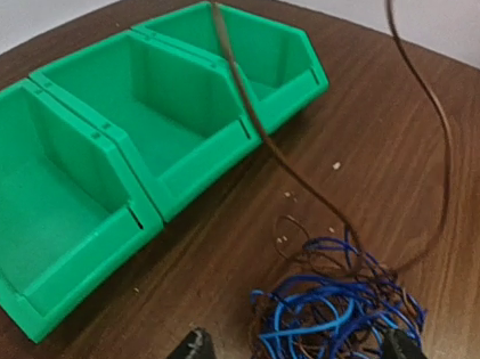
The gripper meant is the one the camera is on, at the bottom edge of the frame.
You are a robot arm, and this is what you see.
Operator: Do we move right or left to line up with the green plastic end bin near (45, 206)?
Robot: left
Operator: In the approach direction, what's the distance between the fingertips and the green plastic end bin near (45, 206)? [cm]
Robot: 16.2
